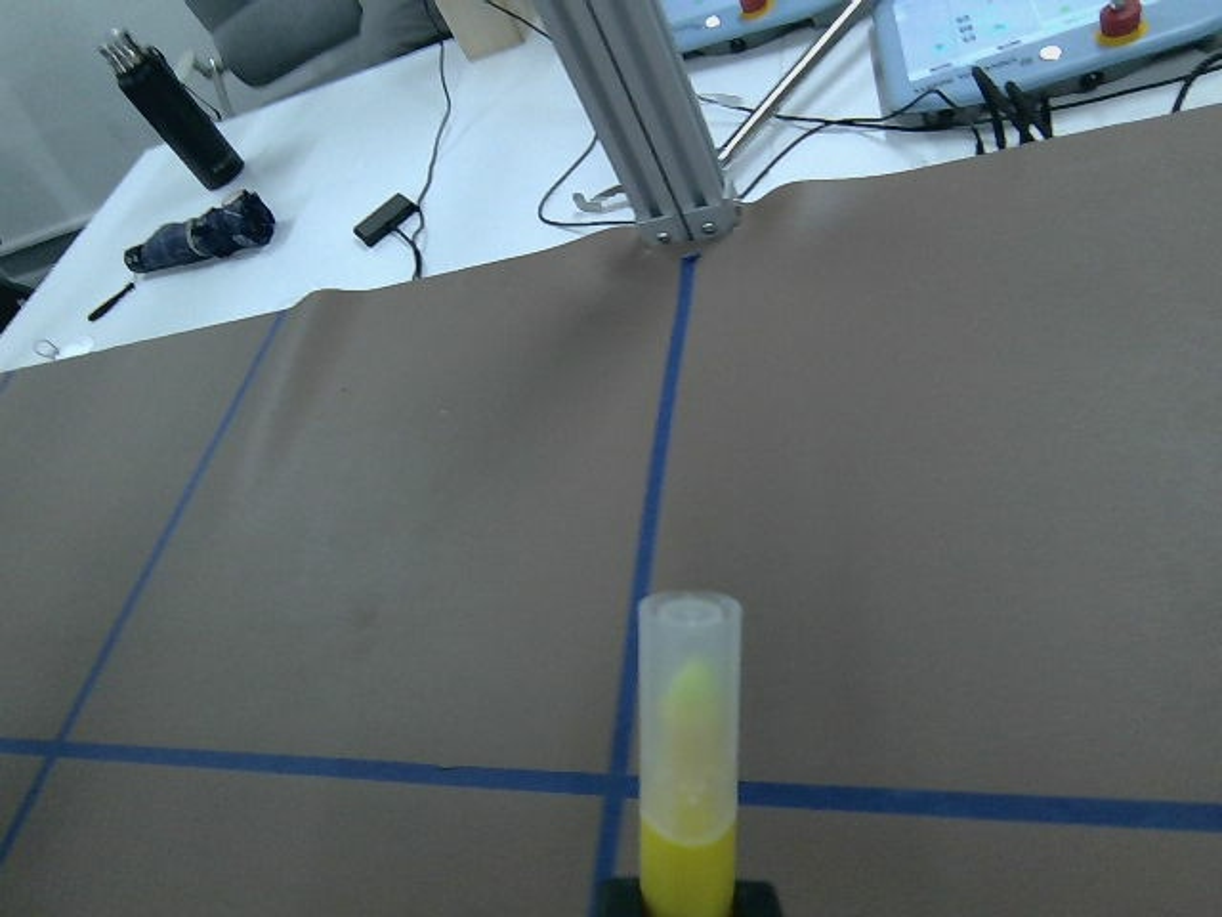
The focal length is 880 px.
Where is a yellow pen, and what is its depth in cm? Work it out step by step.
Location: (690, 629)
Opposite edges: (640, 754), (736, 754)
Span in pixels = 736 - 640 = 96 px
Real span ≈ 1.6 cm
Depth = focal length × real span / span in pixels = 880 × 1.6 / 96 = 14.7 cm
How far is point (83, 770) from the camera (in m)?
0.603
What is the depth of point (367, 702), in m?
0.526
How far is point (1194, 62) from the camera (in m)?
0.655
